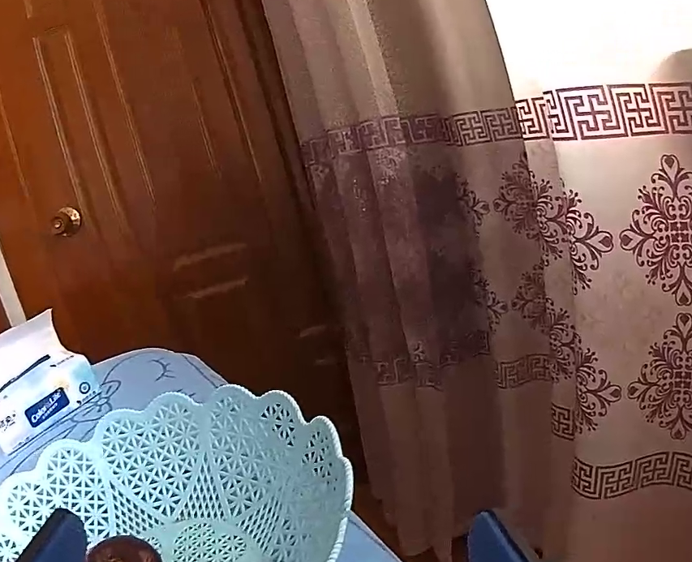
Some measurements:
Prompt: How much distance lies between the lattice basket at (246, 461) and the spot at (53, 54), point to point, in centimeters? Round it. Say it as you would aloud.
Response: One hundred seventeen centimetres.

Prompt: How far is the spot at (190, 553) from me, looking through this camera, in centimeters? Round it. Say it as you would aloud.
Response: Twenty-two centimetres.

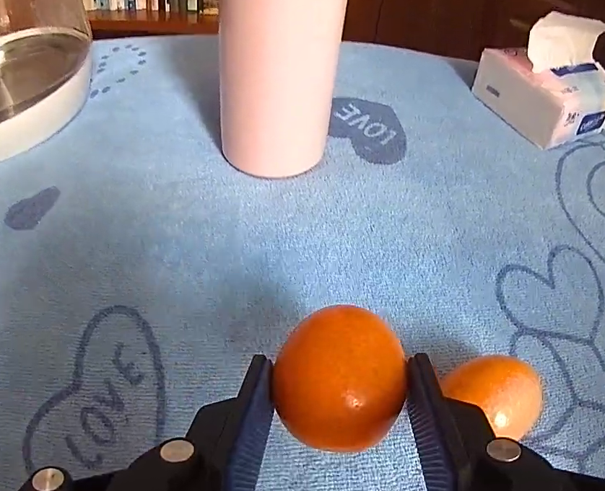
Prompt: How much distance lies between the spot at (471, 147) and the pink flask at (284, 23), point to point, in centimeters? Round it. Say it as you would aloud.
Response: Seventeen centimetres.

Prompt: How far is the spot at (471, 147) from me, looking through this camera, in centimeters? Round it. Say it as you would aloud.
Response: Twenty-nine centimetres.

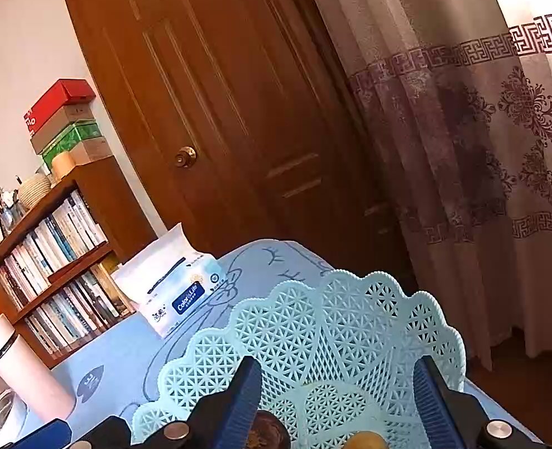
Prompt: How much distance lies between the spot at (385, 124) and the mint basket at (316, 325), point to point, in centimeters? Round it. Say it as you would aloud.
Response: Sixty-five centimetres.

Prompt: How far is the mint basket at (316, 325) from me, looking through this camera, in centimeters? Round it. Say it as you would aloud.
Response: Twenty-four centimetres.

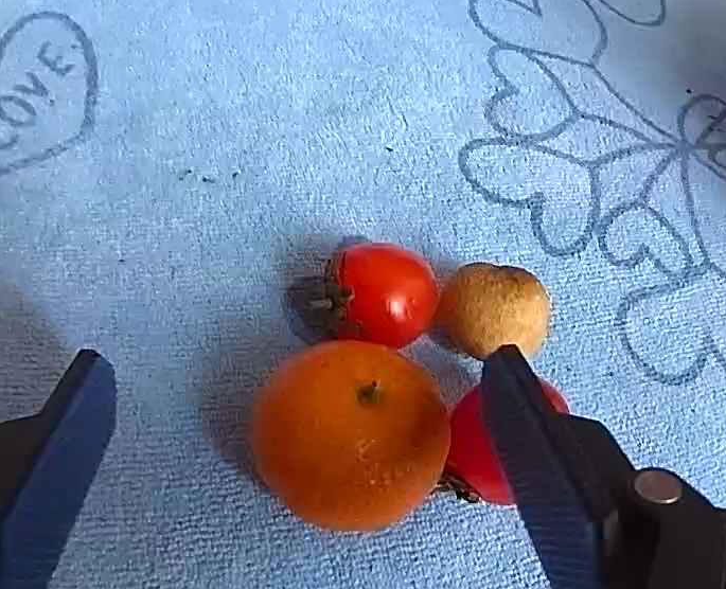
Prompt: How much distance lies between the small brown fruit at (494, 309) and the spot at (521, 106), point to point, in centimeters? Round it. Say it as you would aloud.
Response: Eleven centimetres.

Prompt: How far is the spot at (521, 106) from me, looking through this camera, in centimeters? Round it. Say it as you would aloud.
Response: Twenty-three centimetres.

